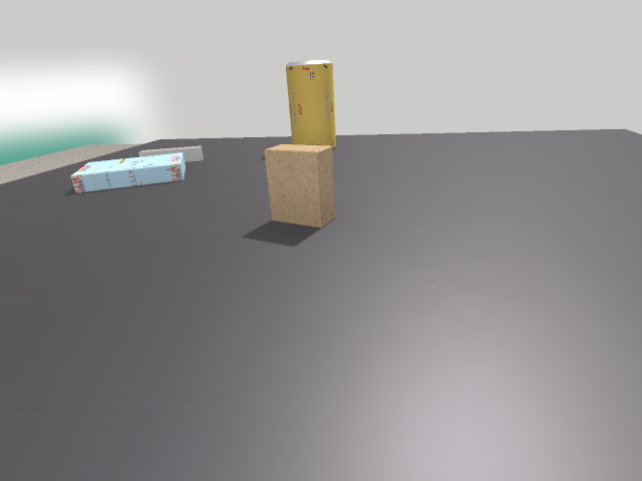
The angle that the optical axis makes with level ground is 23°.
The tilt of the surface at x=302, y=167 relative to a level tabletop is 90°.
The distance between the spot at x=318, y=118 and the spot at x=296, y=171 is 29 centimeters.
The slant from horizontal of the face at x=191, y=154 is 90°.
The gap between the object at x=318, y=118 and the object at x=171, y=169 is 16 centimeters.
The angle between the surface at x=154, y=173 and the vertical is 0°.
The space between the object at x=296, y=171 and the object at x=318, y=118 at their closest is 26 centimeters.
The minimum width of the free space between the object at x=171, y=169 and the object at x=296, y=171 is 19 centimeters.
